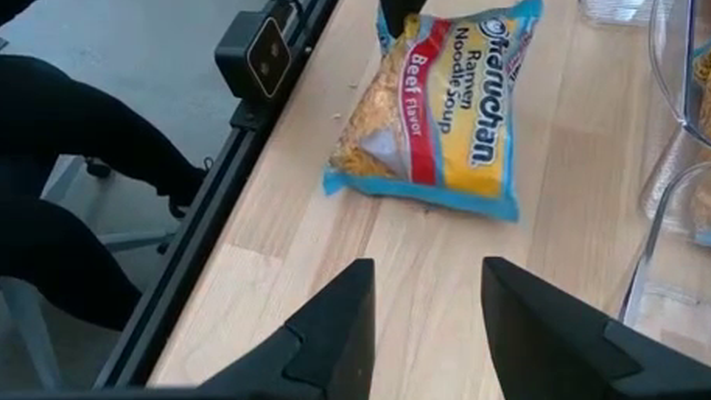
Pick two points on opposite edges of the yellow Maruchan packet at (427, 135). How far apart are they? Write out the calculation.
Actual size ≈ 11.8 cm
Edges: (420, 200), (441, 19)
Apparent size = √((441 − 420)² + (200 − 19)²) = 182 px
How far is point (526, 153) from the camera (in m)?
0.332
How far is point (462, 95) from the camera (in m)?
0.297
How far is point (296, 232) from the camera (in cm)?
32.2
